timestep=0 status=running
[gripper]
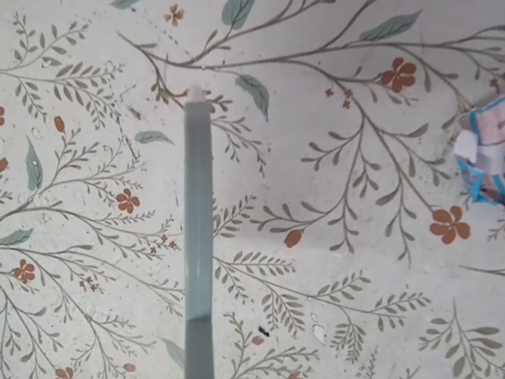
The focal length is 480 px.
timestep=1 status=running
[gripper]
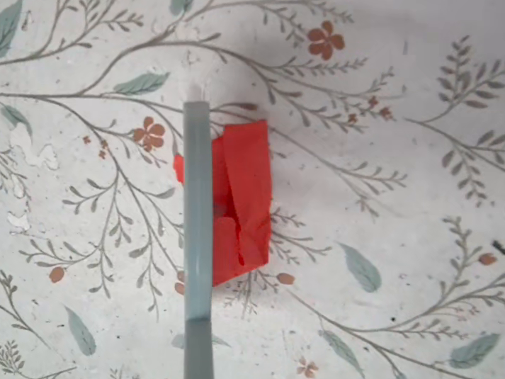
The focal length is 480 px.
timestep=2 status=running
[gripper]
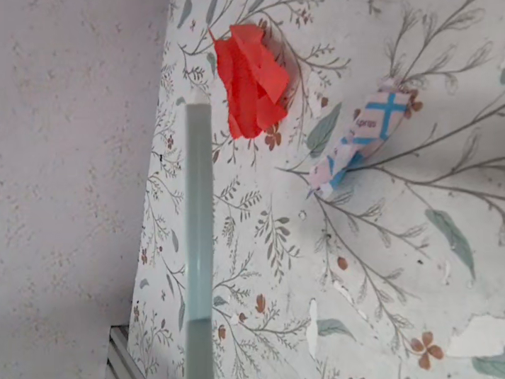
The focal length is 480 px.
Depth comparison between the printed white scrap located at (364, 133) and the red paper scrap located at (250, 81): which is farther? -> The red paper scrap
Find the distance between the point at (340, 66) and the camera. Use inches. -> 11.0 inches
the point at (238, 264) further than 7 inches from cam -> Yep
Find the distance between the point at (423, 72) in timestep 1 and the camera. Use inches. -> 8.2 inches
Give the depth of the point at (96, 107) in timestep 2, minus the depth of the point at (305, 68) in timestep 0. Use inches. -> 11.6 inches
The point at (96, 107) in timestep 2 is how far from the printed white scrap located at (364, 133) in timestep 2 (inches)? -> 15.5 inches
